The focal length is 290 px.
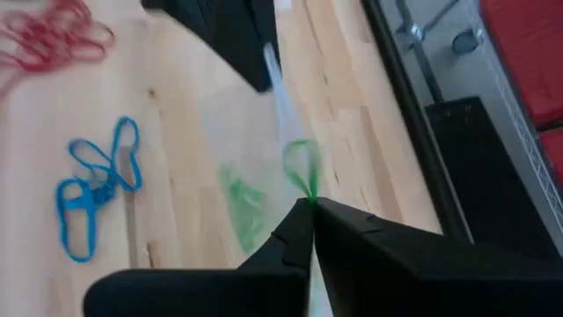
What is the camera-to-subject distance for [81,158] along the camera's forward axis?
277mm

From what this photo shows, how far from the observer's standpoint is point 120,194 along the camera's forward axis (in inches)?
10.90

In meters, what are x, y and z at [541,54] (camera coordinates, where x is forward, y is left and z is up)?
(0.958, -0.872, 0.358)

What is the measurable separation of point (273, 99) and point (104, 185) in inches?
8.05

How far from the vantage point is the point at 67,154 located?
0.27 meters

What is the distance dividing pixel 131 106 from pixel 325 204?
28.4 cm

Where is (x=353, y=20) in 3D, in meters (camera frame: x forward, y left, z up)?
(0.434, -0.107, 0.213)

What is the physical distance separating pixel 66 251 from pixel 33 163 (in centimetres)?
8.9

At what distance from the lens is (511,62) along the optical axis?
3.342ft

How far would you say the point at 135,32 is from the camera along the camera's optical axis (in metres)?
0.33

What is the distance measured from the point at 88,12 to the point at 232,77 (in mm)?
175

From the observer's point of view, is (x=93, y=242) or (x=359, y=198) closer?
(x=93, y=242)

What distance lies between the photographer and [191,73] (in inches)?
13.18

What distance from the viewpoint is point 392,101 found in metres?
0.41

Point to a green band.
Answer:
(302,174)

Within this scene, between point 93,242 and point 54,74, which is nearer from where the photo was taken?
point 93,242

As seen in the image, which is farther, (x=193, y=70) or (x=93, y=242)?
(x=193, y=70)

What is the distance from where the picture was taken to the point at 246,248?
0.962ft
